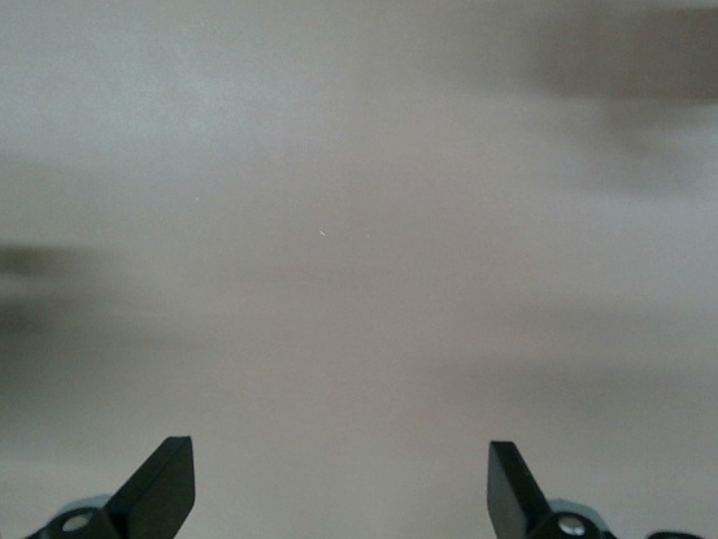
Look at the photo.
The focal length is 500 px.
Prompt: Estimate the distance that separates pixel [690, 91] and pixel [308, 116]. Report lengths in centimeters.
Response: Close to 41.7 centimeters.

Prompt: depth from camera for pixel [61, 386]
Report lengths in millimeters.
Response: 641 millimeters.

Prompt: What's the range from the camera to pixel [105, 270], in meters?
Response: Close to 0.610 meters.

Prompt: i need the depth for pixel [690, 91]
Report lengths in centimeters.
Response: About 52.7 centimeters.

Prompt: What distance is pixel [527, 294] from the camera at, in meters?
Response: Roughly 0.579 meters from the viewpoint.

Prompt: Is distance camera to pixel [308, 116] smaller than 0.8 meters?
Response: yes

